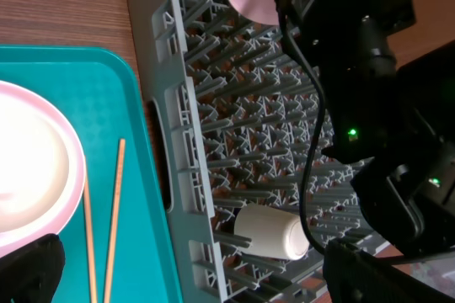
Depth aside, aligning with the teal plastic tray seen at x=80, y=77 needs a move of one hundred forty-one millimetres left and seven millimetres up.
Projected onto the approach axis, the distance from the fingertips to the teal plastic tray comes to two hundred seventy-four millimetres.
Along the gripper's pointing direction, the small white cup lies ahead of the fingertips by two hundred eighteen millimetres.
